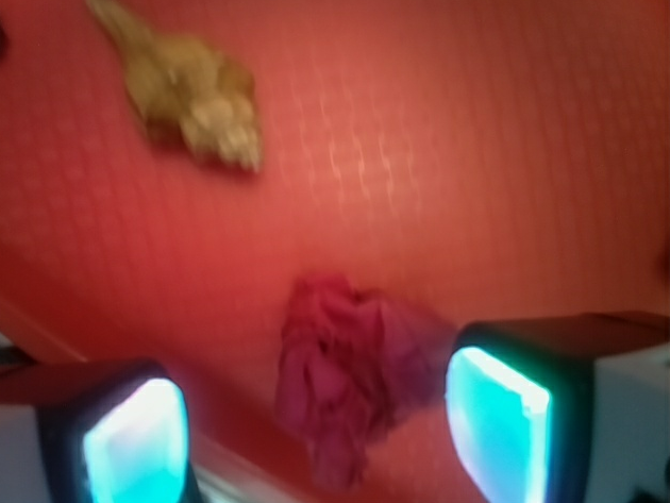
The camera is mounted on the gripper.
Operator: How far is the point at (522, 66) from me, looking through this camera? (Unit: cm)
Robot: 12.0 cm
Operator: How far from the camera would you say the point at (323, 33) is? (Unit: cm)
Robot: 11.4 cm
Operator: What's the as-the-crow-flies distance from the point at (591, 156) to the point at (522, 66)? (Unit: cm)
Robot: 4.1 cm
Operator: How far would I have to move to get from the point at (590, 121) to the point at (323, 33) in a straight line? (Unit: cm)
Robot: 10.0 cm
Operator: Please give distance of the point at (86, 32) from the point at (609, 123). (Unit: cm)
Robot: 18.8 cm
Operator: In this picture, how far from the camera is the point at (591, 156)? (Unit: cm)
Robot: 12.4 cm
